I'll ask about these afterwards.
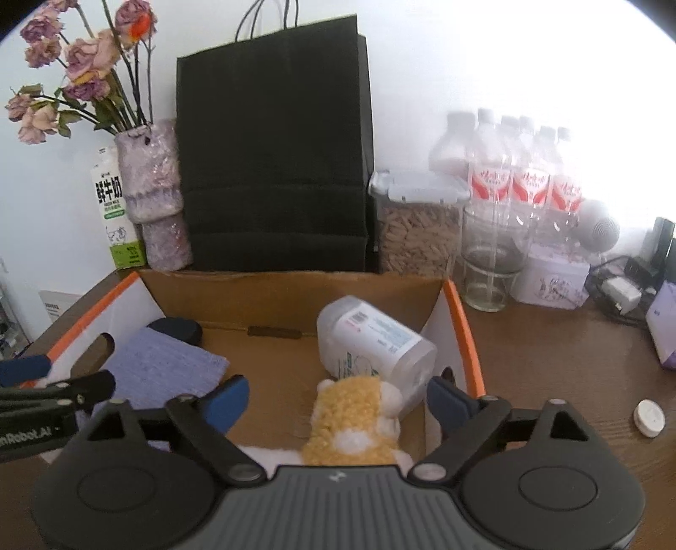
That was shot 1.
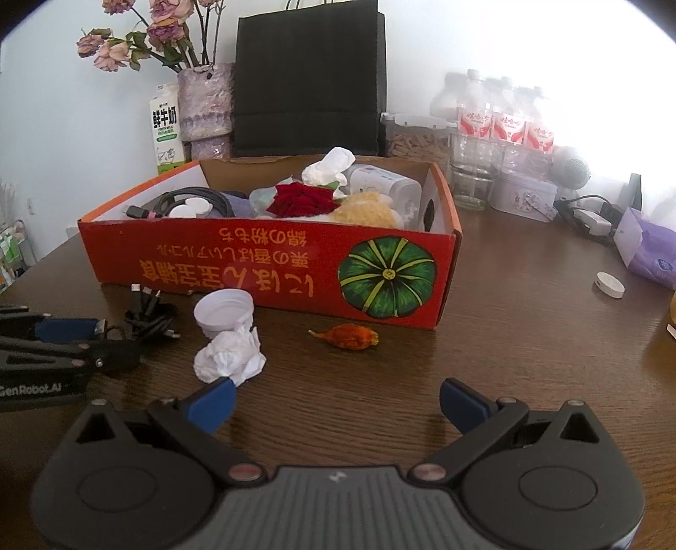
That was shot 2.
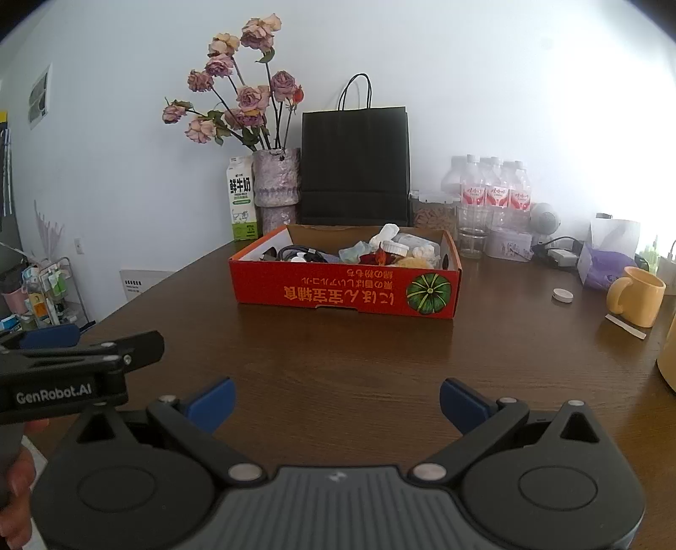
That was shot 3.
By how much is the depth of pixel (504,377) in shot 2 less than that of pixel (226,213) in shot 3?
75.9 centimetres
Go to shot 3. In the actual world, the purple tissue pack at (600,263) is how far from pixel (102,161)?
approximately 172.5 centimetres
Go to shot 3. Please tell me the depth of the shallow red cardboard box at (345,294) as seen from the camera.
approximately 42.5 centimetres
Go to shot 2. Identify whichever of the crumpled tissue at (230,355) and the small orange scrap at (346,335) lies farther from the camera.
the small orange scrap
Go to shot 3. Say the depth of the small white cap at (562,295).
approximately 44.4 centimetres
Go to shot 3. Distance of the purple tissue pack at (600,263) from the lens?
approximately 46.7 centimetres
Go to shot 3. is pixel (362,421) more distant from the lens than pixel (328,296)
no
